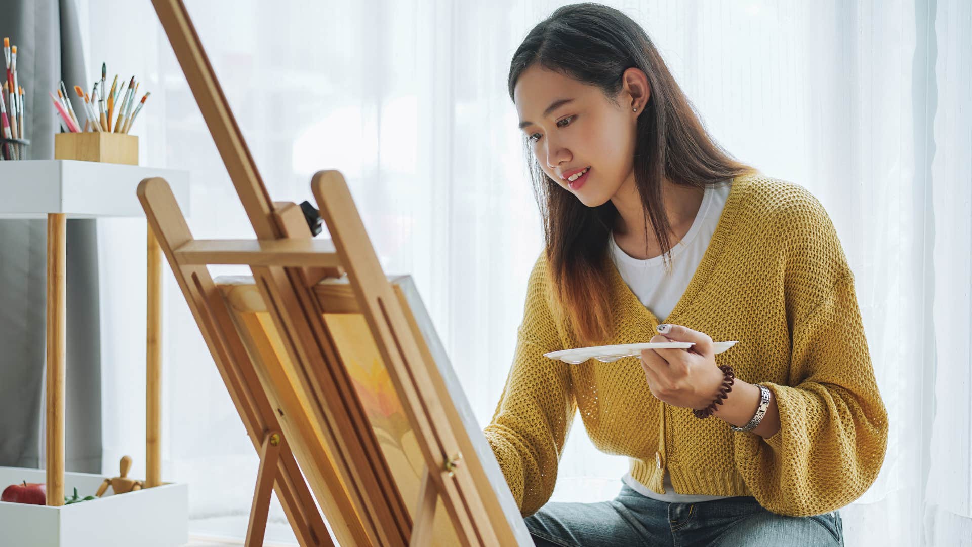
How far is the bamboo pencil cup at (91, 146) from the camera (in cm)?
191.0
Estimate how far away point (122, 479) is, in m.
2.023
